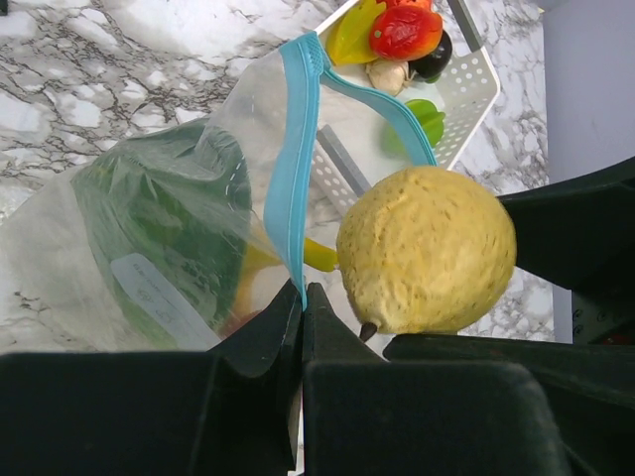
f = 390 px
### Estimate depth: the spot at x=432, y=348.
Depth: 13.0cm.

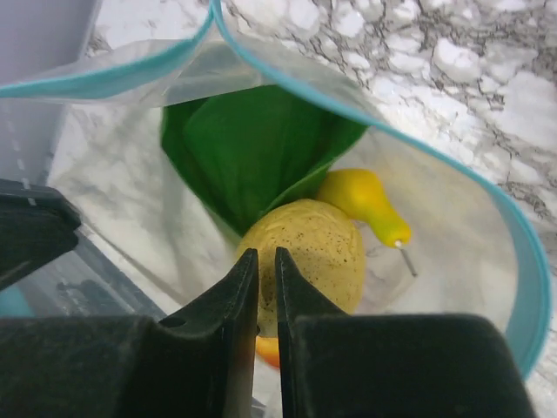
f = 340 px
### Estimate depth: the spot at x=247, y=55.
Depth: 32.3cm.

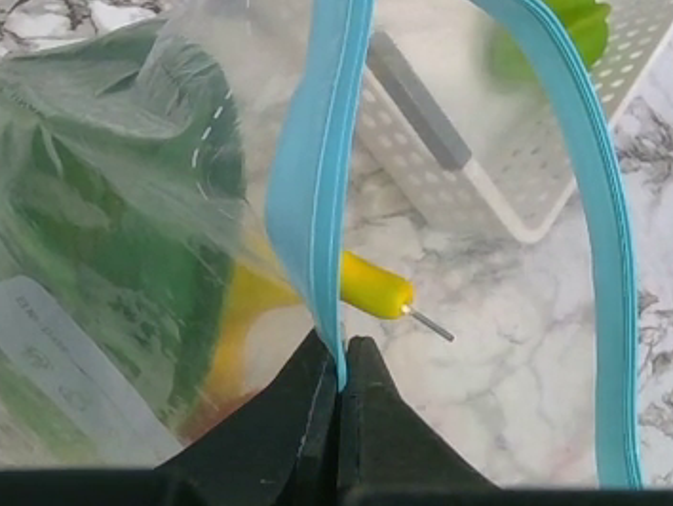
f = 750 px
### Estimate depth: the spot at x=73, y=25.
Depth: 35.1cm.

